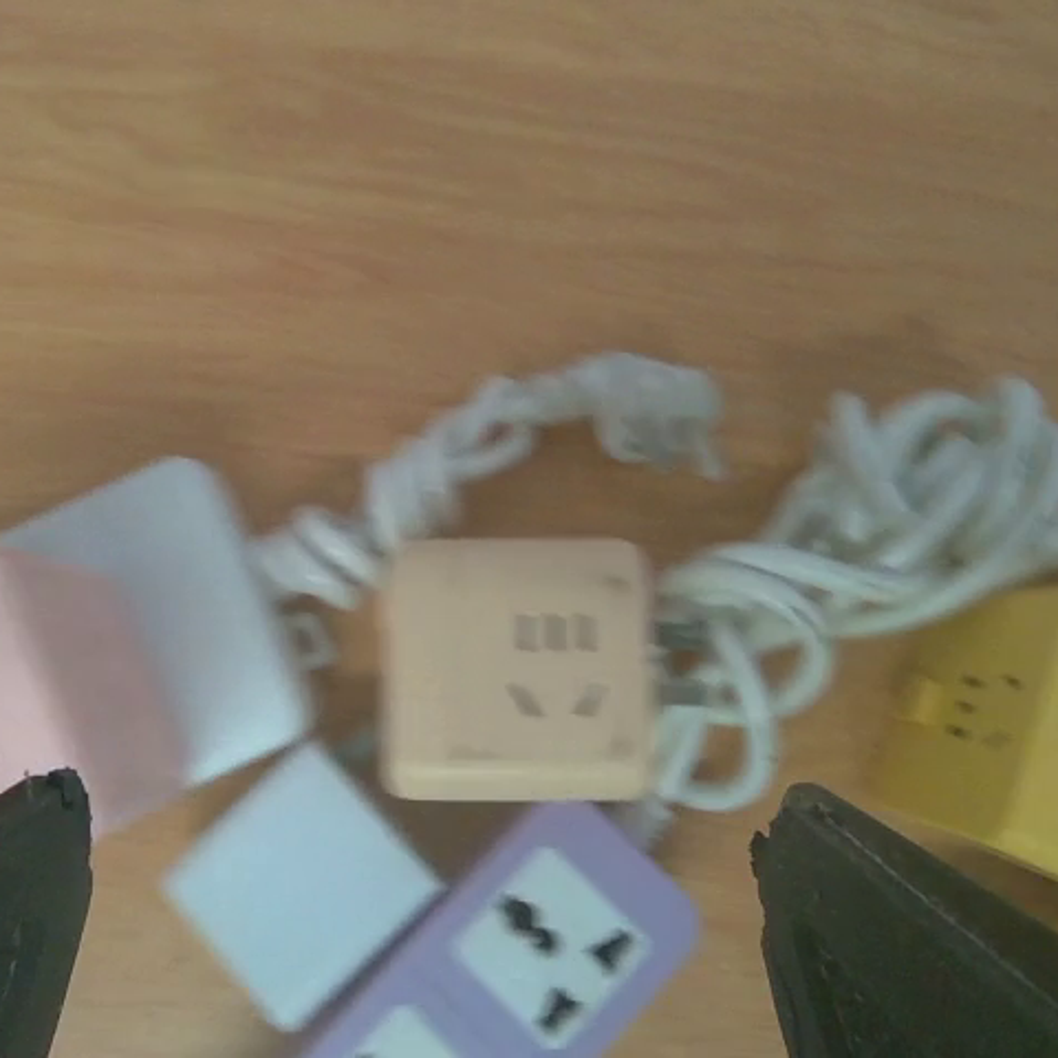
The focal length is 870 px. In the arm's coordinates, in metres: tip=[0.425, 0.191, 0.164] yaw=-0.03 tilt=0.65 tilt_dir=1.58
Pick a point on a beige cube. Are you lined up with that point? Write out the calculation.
Beige cube: at (519, 668)
Going straight down, the gripper lands at: (439, 768)
Offset right in the image ≈ 0.017 m
Offset up in the image ≈ 0.021 m
Image right, in the arm's axes = (cos(yaw), sin(yaw)) = (cos(-0.03), sin(-0.03)) = (1.000, -0.030)
Image up, in the arm's axes = (-sin(yaw), cos(yaw)) = (0.030, 1.000)
Move = offset right · image right + offset up · image up = 0.017 · (1.000, -0.030) + 0.021 · (0.030, 1.000) = (0.018, 0.020) m
New position = tip + move = (0.425, 0.191) + (0.018, 0.020) = (0.443, 0.211) m
Length of the move = √(0.018² + 0.020²) = 0.027 m
Lined up (within 0.02 m)? 0.027 ≥ 0.02, so no
